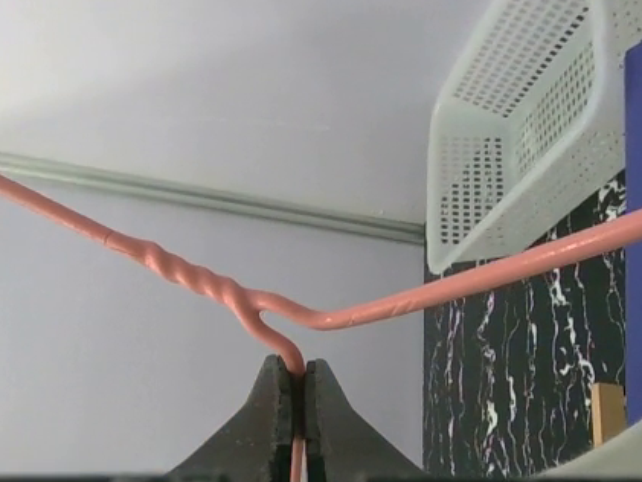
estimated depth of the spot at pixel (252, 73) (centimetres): 82
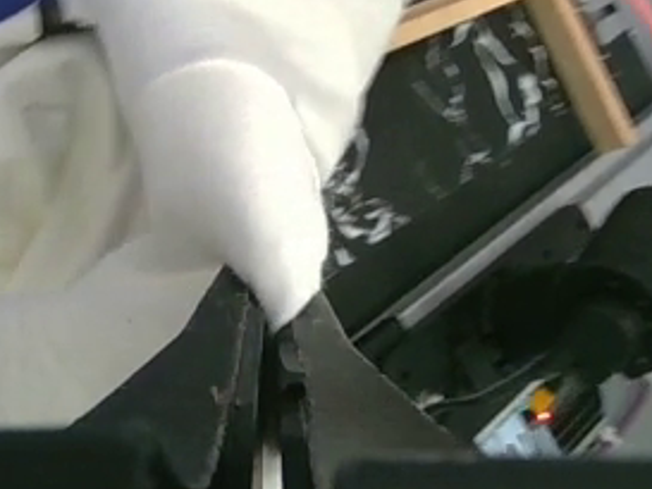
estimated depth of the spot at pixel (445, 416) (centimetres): 52
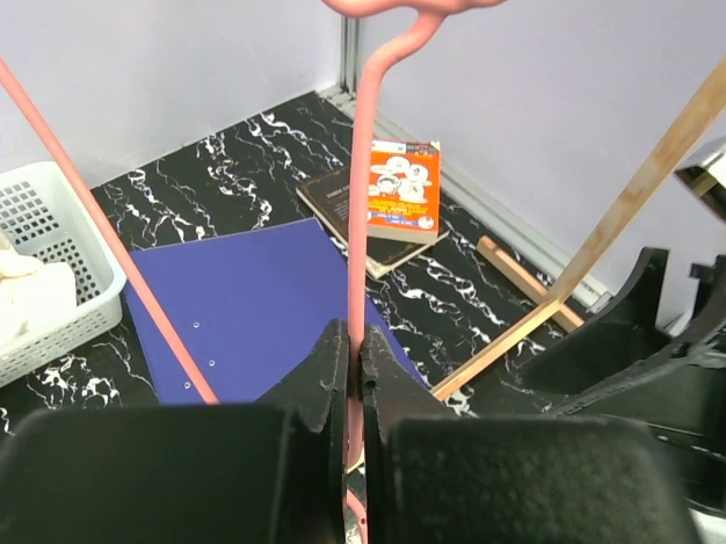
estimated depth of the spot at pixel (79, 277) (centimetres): 62
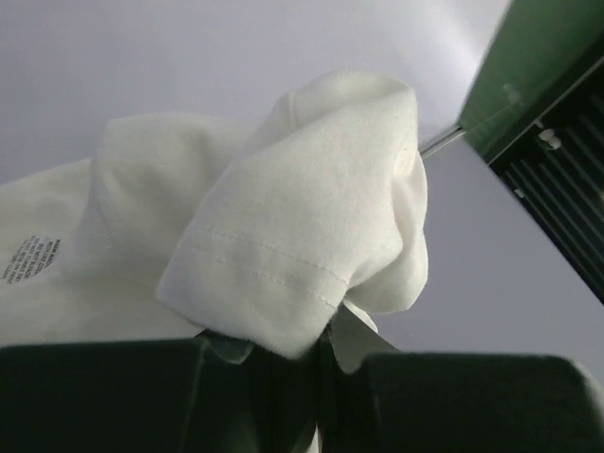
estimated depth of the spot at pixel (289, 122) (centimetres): 13
